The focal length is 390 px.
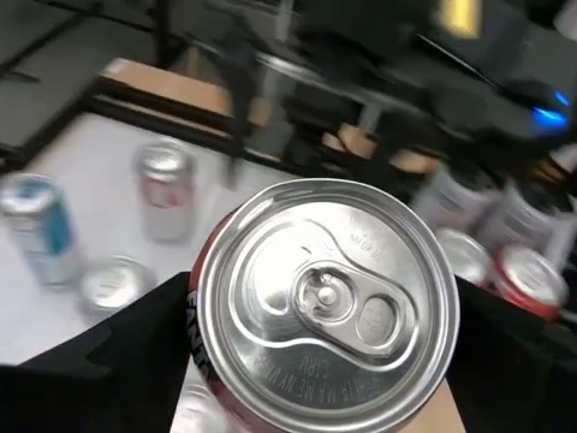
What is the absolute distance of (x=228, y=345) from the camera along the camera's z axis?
8.0 centimetres

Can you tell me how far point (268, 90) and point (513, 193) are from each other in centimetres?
26.1

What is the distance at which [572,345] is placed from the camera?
6.7cm

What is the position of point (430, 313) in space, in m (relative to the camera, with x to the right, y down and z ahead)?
(0.031, 0.021, 0.087)

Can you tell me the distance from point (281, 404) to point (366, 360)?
0.020m

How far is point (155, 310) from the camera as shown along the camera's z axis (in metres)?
0.079

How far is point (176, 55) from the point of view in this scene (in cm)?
233.3

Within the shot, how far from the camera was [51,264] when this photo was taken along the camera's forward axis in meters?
0.378

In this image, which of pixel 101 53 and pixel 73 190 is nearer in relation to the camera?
pixel 73 190

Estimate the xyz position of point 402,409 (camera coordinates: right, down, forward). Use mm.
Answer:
(23, 39, 78)

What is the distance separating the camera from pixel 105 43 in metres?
2.343

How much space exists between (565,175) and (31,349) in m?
0.679

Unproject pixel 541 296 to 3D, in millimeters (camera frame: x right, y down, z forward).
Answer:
(212, 67, 335)

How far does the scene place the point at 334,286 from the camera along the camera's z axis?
0.088 m

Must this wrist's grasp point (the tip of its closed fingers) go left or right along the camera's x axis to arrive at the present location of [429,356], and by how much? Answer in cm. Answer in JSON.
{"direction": "right", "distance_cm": 2.6}

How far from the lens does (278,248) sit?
90 millimetres

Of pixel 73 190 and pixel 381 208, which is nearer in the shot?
pixel 381 208

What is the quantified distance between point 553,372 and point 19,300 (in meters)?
0.483

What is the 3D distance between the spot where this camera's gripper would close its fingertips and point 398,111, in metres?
0.172

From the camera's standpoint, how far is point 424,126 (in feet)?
0.815

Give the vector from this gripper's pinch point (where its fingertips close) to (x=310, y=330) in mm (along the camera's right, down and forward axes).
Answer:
(1, 4, -26)

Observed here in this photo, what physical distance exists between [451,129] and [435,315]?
0.594ft

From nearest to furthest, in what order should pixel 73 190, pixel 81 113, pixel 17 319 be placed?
pixel 17 319, pixel 73 190, pixel 81 113

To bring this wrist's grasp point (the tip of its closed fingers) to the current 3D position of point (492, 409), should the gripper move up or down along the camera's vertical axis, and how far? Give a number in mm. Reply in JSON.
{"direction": "down", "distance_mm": 18}

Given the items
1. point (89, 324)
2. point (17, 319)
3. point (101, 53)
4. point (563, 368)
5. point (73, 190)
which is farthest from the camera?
point (101, 53)

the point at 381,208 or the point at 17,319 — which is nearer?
the point at 381,208

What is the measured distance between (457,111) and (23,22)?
2933mm
